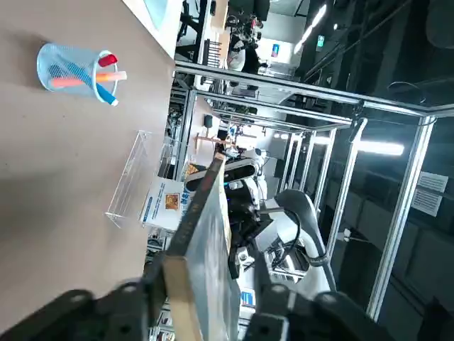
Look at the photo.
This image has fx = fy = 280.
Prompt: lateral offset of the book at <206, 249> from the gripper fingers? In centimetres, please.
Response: Maybe 0.4 centimeters to the left.

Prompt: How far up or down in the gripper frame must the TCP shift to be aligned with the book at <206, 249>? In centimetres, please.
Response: Nudge it 0.7 centimeters up.

